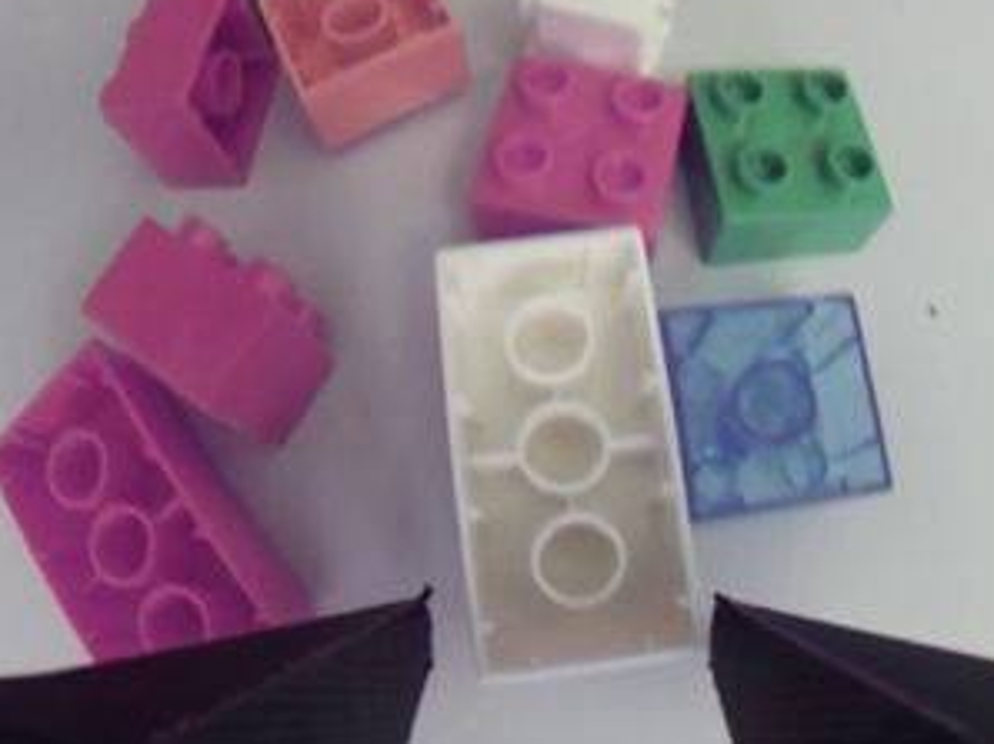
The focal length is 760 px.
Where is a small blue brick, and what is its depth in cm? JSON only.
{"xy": [768, 368], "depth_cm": 11.0}
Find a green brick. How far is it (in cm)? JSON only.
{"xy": [785, 175], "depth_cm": 11.5}
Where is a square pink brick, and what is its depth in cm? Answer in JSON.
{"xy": [361, 25], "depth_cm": 12.8}
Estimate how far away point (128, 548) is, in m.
0.105
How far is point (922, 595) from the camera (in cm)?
12.4
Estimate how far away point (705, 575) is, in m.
0.124
